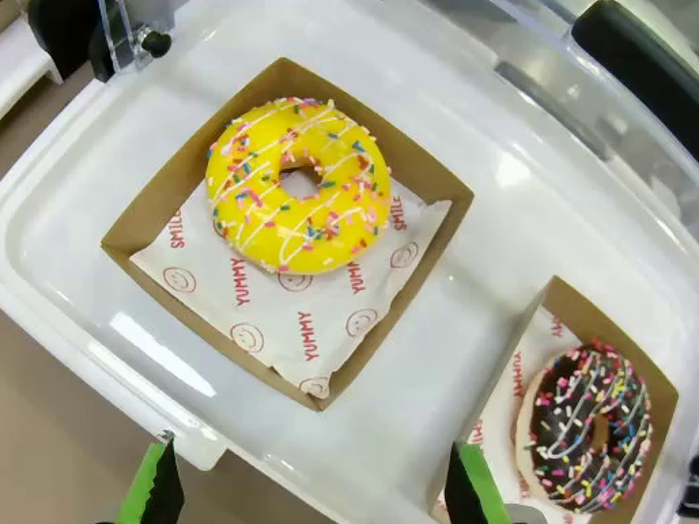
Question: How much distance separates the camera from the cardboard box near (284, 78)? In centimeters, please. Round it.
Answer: 25 cm

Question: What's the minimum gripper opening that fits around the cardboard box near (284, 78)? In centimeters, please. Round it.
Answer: 14 cm

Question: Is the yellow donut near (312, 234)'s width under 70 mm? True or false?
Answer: false

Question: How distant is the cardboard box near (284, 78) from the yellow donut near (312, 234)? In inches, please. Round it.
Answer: 4 in

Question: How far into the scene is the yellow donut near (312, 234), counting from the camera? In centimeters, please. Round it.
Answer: 23 cm

